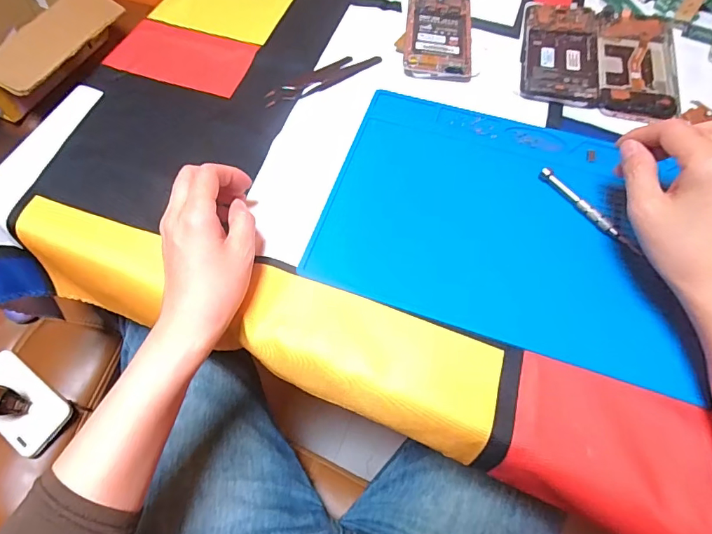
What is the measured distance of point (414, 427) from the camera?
340 millimetres

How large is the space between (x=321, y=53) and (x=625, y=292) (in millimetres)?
376

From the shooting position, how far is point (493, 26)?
528mm

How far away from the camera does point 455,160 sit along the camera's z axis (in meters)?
0.439

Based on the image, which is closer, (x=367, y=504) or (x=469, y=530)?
(x=469, y=530)

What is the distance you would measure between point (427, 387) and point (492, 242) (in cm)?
15.3

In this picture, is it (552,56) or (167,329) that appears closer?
(167,329)

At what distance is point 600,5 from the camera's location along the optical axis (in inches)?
21.60

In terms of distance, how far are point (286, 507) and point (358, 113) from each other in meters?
0.417

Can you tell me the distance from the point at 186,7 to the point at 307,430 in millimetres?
842

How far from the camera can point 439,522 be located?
1.517ft

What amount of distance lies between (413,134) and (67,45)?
2.346 feet

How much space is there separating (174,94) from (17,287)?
25.1 centimetres

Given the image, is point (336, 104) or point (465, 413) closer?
point (465, 413)

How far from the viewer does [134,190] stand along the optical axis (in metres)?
0.404

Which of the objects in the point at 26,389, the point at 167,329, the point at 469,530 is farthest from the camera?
the point at 26,389

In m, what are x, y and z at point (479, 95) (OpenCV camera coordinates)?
(0.125, -0.176, 0.479)

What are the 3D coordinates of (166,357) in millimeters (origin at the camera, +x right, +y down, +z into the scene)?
(-129, 61, 297)

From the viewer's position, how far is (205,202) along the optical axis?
1.030 feet

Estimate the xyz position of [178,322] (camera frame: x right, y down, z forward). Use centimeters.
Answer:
(-12.3, 3.8, 30.3)

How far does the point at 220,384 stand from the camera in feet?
1.656

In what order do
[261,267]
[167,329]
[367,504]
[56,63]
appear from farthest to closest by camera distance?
[56,63] > [367,504] > [261,267] > [167,329]

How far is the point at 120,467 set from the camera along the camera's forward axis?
277 millimetres
